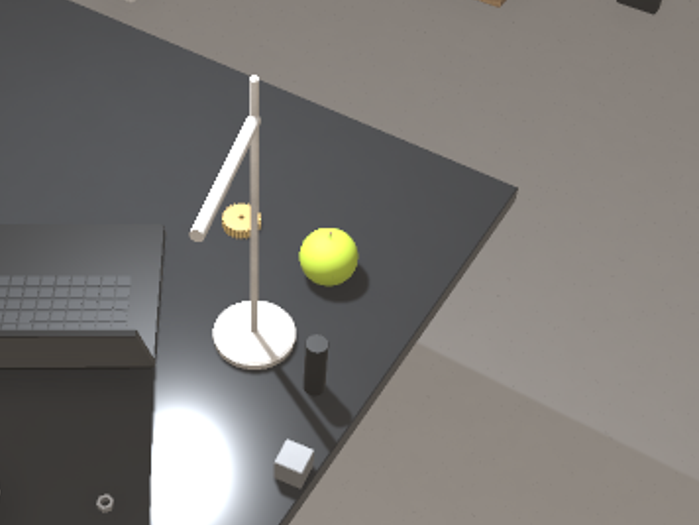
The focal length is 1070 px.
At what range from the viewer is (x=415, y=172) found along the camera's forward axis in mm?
1520

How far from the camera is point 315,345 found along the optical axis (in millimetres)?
1199

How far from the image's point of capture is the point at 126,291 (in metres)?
1.32

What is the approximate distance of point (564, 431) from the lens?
7.733 feet

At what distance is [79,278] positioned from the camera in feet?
4.37

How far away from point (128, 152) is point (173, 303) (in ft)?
0.95

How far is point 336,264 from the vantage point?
4.337 ft

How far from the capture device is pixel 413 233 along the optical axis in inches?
56.70

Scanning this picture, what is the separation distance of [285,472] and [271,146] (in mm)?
548

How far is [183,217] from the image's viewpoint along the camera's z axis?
1.43 m

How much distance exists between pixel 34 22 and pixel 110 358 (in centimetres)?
75.2

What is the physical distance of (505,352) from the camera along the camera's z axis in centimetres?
248.9

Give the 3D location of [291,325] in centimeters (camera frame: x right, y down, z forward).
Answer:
(-7.0, 7.6, 130.3)

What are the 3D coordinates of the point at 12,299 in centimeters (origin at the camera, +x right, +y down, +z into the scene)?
(-41.6, 4.6, 130.3)

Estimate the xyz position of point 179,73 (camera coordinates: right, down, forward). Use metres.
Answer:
(-0.261, -0.290, 1.636)
